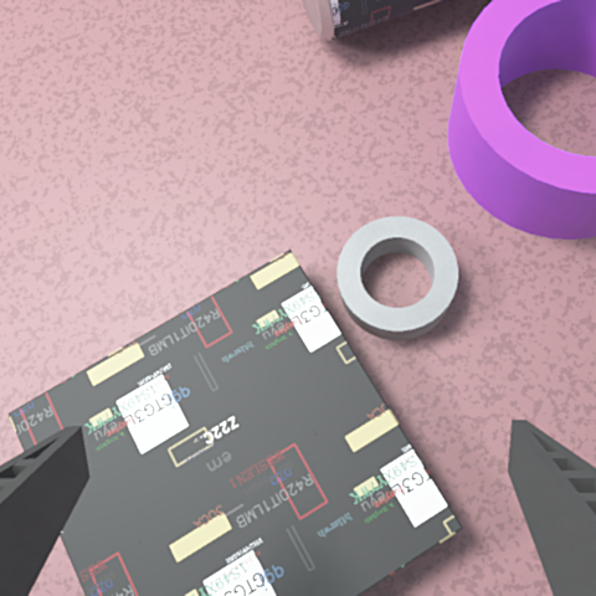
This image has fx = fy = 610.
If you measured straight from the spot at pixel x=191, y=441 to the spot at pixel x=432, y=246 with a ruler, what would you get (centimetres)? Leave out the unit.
12.8

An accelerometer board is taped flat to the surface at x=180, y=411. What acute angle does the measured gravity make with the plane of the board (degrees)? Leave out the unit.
90

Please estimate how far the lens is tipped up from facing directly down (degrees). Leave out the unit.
18

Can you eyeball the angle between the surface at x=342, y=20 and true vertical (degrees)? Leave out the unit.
3

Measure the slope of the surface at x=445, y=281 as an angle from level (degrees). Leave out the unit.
0

